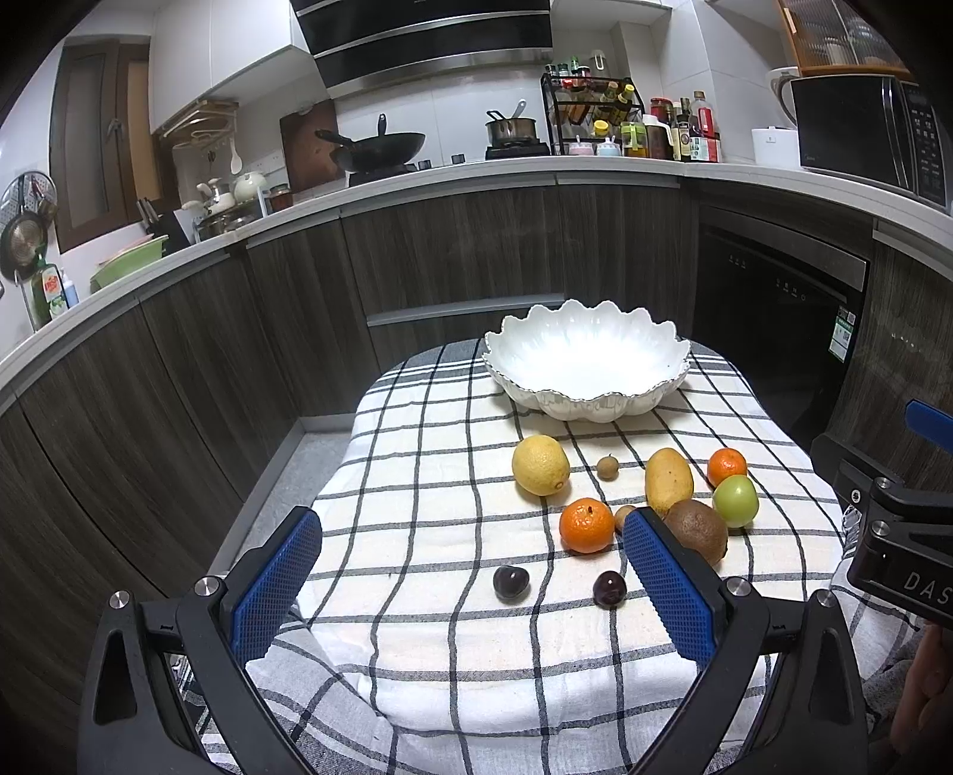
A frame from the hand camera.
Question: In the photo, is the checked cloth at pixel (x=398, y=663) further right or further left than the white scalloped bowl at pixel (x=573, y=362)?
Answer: Left.

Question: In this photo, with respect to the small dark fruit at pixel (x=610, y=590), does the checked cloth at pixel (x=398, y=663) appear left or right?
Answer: Left.

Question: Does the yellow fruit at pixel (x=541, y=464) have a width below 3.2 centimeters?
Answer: No.

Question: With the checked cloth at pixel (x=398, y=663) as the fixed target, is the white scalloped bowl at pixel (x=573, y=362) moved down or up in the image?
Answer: Down.

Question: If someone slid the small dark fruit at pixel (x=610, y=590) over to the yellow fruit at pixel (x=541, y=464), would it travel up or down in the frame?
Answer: Up.

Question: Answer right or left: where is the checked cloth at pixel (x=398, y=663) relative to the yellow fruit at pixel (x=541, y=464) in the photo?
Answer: Left.

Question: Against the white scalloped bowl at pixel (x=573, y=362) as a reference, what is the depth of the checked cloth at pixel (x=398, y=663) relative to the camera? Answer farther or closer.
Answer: Closer.

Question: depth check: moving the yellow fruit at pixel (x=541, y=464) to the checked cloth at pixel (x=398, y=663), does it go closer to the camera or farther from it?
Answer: Closer.

